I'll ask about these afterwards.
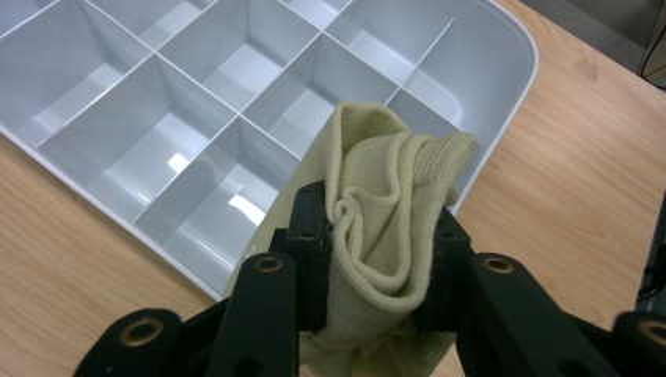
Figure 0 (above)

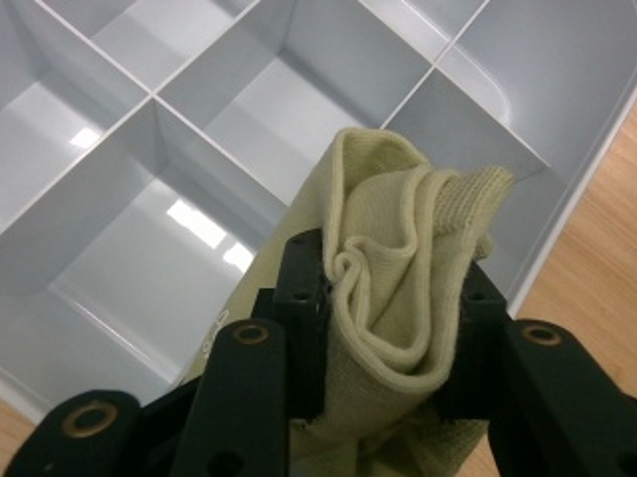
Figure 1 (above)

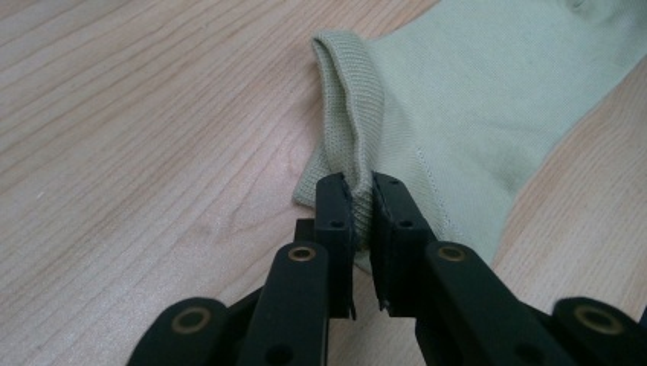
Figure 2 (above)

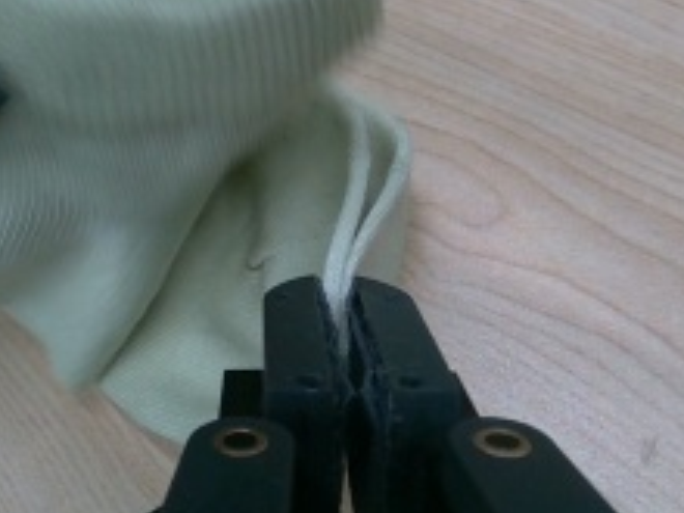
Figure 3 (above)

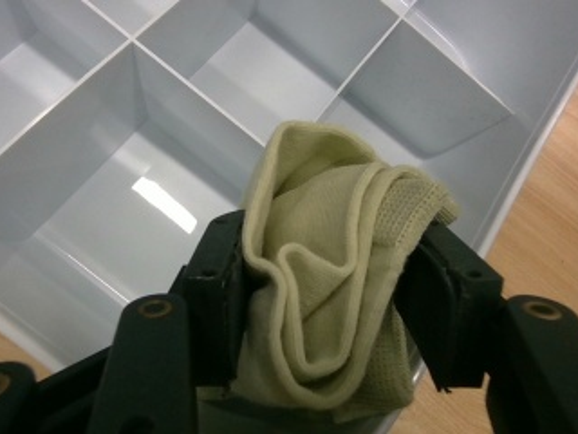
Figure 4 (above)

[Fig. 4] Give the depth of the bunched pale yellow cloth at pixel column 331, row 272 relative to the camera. 77 mm
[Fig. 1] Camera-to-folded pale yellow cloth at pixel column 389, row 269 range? 80 mm
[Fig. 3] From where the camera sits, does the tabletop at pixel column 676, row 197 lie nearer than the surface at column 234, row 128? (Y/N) N
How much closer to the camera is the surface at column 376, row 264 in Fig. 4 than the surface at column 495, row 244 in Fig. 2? 36 mm
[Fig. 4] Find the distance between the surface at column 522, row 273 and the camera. 206 mm
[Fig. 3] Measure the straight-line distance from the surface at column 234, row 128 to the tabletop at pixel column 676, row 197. 87 mm
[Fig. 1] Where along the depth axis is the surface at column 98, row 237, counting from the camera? 173 mm
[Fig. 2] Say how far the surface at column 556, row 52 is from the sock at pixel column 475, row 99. 63 mm
